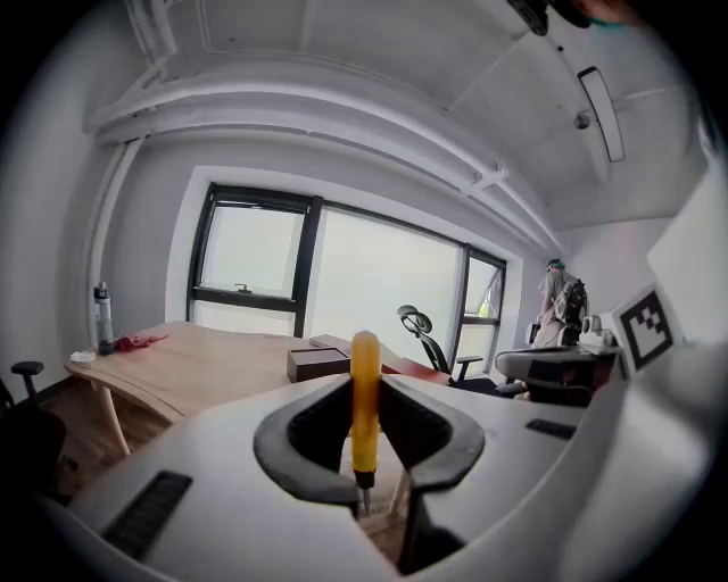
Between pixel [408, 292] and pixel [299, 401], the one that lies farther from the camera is pixel [408, 292].
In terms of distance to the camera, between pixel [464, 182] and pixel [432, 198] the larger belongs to pixel [432, 198].
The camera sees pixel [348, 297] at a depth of 1.49 m.
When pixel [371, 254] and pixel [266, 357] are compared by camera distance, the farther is pixel [371, 254].
